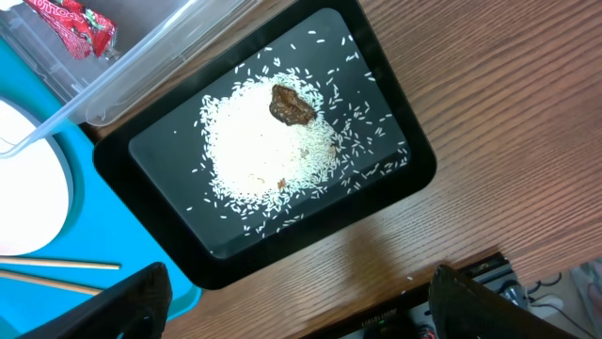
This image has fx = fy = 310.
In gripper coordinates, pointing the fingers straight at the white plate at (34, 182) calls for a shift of 28.8cm left and 7.9cm down.
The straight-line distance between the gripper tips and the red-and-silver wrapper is 25.3cm.
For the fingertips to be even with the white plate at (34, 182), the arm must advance 21.8cm.
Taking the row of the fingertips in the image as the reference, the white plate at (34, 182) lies above it.
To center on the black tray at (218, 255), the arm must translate left.
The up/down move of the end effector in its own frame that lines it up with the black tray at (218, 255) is 16.7cm down.
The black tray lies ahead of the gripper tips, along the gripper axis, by 20.7cm.
